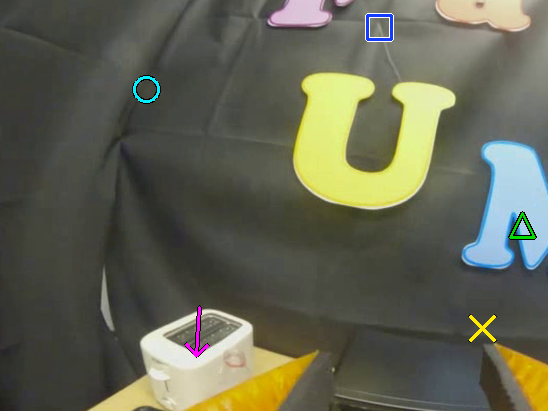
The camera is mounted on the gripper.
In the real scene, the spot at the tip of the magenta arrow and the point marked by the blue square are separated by 91 cm, point to point.
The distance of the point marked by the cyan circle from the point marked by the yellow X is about 115 cm.
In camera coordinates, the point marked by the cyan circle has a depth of 90 cm.
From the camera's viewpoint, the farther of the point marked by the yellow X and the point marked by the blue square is the point marked by the blue square.
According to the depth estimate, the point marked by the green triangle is 55 cm from the camera.
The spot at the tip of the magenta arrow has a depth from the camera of 49 cm.
